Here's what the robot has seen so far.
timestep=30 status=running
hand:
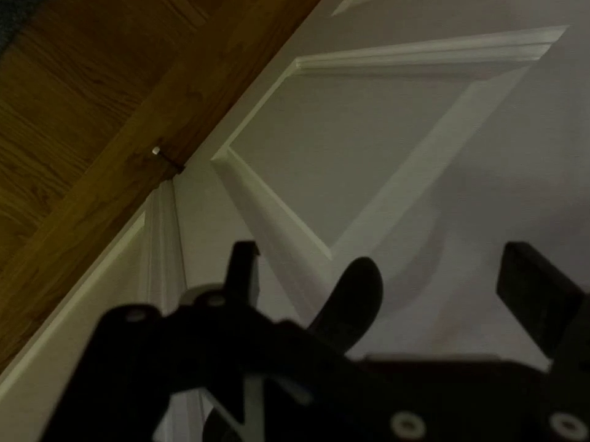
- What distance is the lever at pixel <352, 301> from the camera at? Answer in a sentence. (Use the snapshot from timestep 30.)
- The z-distance from the camera to the lever at pixel <352, 301> is 0.192 metres.
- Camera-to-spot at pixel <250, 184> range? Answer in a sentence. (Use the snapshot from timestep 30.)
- Looking through the camera, the spot at pixel <250, 184> is about 0.597 metres away.
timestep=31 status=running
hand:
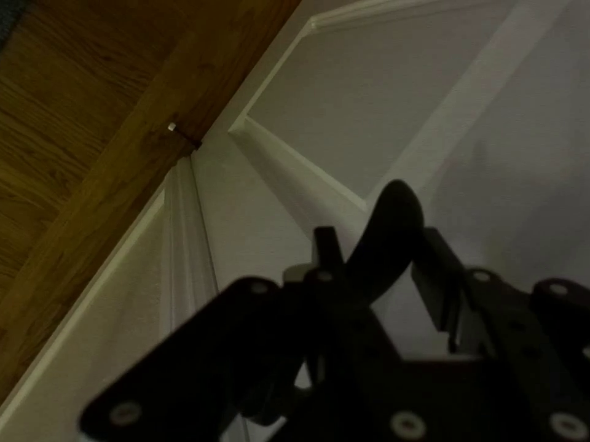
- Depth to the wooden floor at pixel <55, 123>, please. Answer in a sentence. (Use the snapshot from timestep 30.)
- The camera sees the wooden floor at pixel <55, 123> at a depth of 0.973 metres.
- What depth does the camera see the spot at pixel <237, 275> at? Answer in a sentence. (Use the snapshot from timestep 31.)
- The spot at pixel <237, 275> is at a depth of 0.412 metres.
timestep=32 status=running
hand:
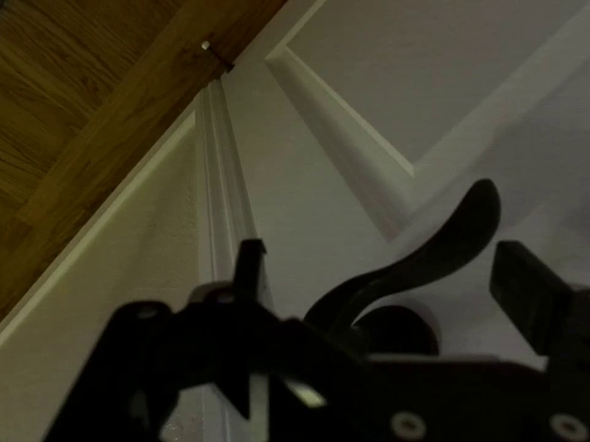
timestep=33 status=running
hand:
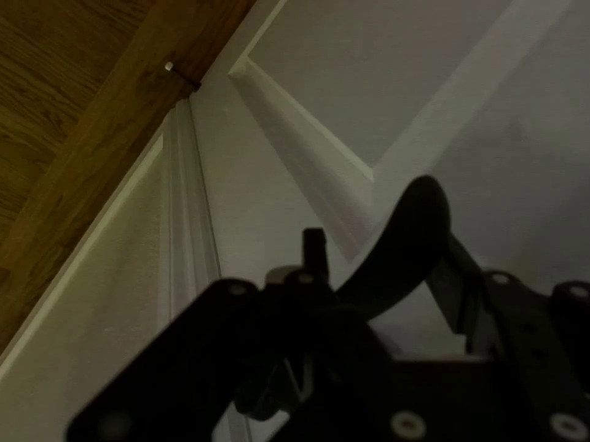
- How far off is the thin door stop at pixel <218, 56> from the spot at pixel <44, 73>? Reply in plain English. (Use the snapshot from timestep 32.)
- Straight-line distance, the spot at pixel <44, 73> to the thin door stop at pixel <218, 56>: 0.370 metres.
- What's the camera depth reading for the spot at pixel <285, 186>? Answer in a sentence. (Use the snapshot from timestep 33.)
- Measured from the camera, the spot at pixel <285, 186> is 0.375 metres away.
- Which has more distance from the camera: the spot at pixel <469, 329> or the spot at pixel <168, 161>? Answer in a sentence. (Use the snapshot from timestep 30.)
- For the spot at pixel <168, 161> versus the spot at pixel <469, 329>, the deeper object is the spot at pixel <168, 161>.
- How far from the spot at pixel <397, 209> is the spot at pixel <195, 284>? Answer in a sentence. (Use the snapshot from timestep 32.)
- distance from the spot at pixel <195, 284> to the spot at pixel <397, 209> is roughly 0.255 metres
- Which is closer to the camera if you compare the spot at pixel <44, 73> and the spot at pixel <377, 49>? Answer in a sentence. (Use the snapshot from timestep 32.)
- Of the spot at pixel <44, 73> and the spot at pixel <377, 49>, the lower depth value goes to the spot at pixel <377, 49>.
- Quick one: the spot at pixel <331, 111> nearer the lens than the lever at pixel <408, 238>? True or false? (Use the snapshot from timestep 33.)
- False
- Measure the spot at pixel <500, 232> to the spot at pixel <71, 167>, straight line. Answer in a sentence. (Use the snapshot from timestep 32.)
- The distance of the spot at pixel <500, 232> from the spot at pixel <71, 167> is about 1.060 metres.
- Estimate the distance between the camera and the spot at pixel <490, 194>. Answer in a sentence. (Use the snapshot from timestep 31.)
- The range from the camera to the spot at pixel <490, 194> is 0.222 metres.
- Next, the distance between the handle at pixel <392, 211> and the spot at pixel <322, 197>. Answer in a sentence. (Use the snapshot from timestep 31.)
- The straight-line distance between the handle at pixel <392, 211> and the spot at pixel <322, 197> is 0.201 metres.
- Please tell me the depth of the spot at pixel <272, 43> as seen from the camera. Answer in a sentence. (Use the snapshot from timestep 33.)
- The spot at pixel <272, 43> sits 0.659 metres from the camera.
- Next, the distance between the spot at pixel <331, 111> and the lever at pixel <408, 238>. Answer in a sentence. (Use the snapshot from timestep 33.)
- In the real scene, the spot at pixel <331, 111> and the lever at pixel <408, 238> are separated by 0.241 metres, point to point.
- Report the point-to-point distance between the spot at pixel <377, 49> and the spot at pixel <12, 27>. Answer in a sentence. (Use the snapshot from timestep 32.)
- From the spot at pixel <377, 49> to the spot at pixel <12, 27> it is 0.806 metres.
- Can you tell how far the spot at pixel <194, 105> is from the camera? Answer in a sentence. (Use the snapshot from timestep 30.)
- The z-distance from the camera to the spot at pixel <194, 105> is 1.043 metres.
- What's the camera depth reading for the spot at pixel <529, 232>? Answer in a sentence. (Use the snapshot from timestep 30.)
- The z-distance from the camera to the spot at pixel <529, 232> is 0.218 metres.
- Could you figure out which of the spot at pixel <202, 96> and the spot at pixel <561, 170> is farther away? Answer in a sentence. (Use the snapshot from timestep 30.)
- Of the spot at pixel <202, 96> and the spot at pixel <561, 170>, the more distant from the viewpoint is the spot at pixel <202, 96>.
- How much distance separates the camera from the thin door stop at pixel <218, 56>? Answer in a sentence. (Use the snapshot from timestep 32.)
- Looking through the camera, the thin door stop at pixel <218, 56> is about 0.986 metres away.
